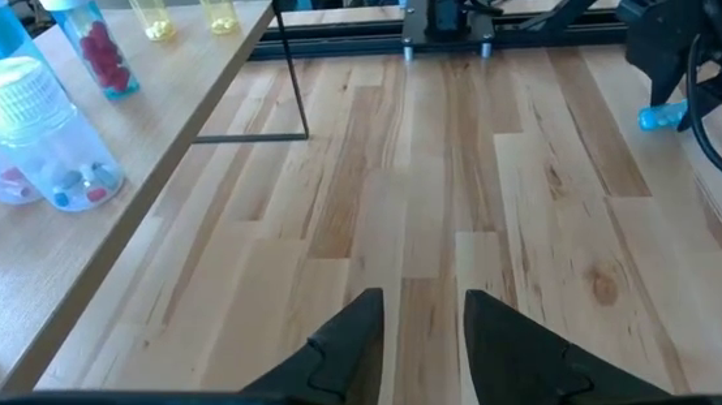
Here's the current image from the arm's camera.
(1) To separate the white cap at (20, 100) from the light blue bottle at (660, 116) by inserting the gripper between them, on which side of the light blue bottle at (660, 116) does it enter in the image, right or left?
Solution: left
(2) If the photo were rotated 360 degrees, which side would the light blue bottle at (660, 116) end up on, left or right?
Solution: right
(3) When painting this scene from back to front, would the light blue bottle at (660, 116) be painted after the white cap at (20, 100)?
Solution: no
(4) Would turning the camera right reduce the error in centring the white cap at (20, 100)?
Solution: no
